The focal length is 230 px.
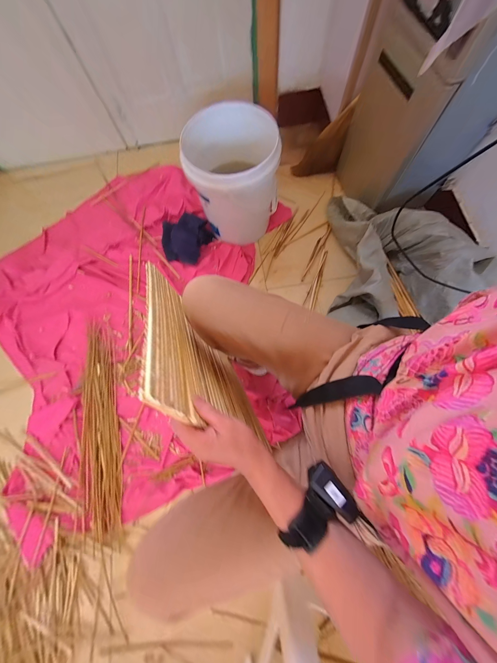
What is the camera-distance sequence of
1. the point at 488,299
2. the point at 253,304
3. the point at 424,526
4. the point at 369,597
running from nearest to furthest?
the point at 424,526 → the point at 488,299 → the point at 369,597 → the point at 253,304

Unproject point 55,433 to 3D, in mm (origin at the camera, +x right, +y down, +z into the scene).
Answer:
(-656, 345, 770)

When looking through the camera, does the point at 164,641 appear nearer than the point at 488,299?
No

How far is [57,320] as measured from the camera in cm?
87.6

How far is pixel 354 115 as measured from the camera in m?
0.74

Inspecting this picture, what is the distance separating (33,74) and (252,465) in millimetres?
1462

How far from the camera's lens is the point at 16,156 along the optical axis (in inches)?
40.07

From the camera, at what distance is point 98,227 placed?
0.94 metres

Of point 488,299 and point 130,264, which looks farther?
point 130,264

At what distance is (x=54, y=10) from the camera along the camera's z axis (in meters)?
0.70

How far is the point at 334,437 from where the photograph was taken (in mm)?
354

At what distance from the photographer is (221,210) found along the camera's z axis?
74.2 centimetres

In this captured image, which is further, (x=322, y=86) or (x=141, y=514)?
(x=322, y=86)

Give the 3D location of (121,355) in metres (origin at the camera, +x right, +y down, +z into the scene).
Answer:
(-0.457, 0.087, 0.819)

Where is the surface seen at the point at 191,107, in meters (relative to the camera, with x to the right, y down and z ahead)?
(-0.238, -0.936, 0.949)

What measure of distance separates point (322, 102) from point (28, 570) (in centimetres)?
189.7

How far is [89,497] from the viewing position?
0.71 m

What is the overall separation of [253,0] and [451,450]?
1.25 meters

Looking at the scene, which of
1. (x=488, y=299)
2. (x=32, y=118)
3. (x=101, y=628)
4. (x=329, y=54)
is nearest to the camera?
(x=488, y=299)

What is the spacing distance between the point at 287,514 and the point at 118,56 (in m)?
1.41

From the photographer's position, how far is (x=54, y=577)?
66.0 centimetres

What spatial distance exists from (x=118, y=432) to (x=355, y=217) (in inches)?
43.68

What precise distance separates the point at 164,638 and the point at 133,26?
6.210 feet
